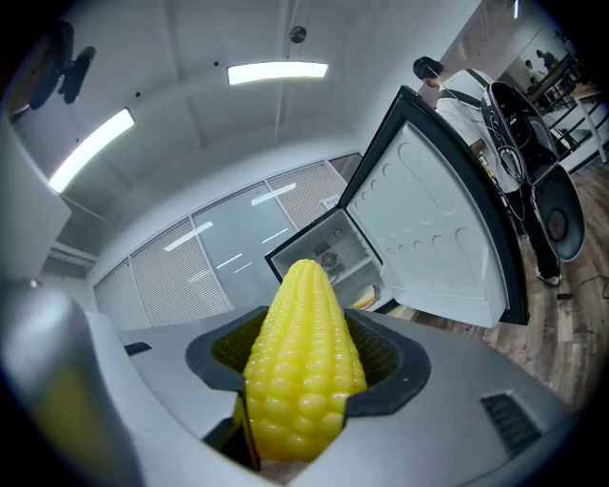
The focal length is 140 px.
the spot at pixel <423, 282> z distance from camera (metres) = 0.3
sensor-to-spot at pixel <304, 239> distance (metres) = 0.6
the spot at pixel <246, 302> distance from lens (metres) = 1.4
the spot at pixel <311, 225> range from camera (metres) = 0.6
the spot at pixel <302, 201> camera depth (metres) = 1.9
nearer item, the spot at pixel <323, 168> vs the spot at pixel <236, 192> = spot at pixel <236, 192>
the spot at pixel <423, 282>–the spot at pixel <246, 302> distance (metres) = 1.6
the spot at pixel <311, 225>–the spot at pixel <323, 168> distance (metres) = 2.0
